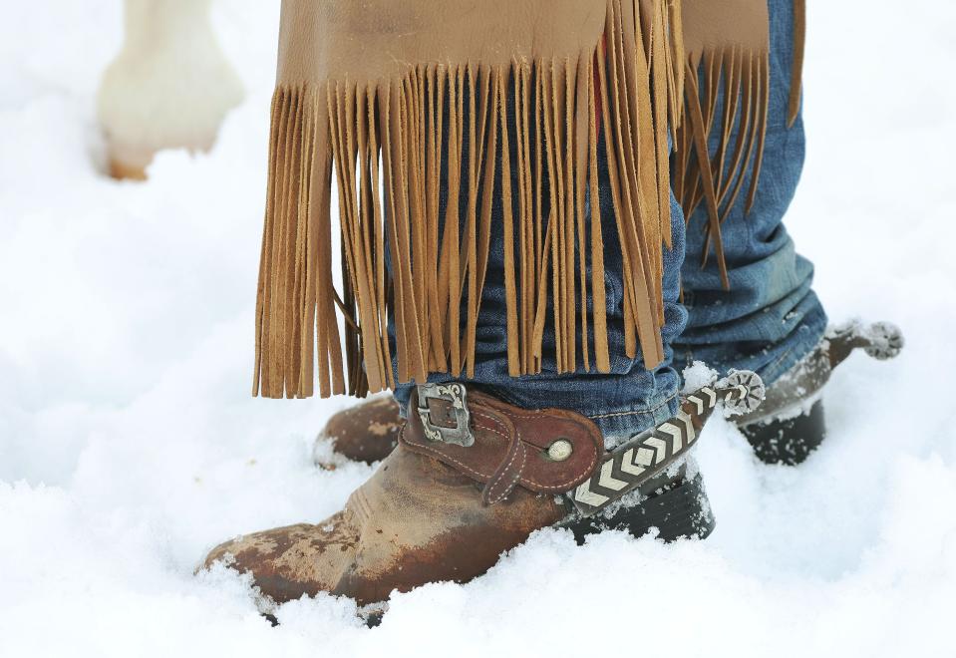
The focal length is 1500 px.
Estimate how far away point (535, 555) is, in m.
0.88
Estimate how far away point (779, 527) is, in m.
0.99
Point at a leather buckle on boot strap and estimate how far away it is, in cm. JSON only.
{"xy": [457, 409], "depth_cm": 88.2}
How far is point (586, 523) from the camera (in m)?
0.89
